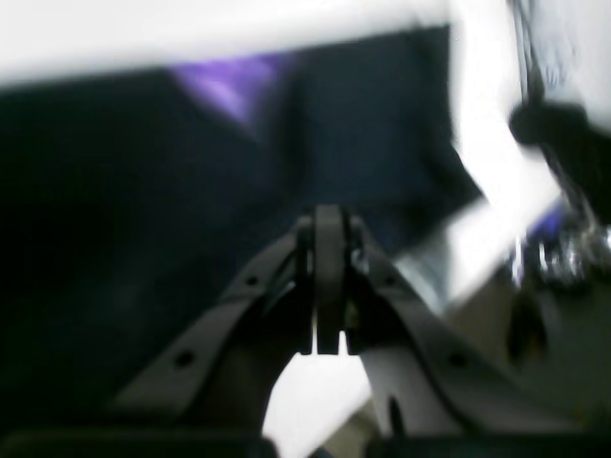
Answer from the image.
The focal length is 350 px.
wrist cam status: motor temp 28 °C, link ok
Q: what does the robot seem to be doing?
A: handling or folding dark fabric
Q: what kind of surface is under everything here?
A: a plain white surface
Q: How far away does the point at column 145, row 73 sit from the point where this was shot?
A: 6.6 inches.
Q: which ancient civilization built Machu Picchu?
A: the Inca
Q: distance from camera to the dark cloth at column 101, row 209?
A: 6.3 inches.
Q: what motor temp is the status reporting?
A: The motor temp is 28 °C.
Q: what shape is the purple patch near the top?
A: It's roughly a triangle pointing downward.
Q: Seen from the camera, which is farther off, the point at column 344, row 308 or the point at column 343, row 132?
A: The point at column 343, row 132.
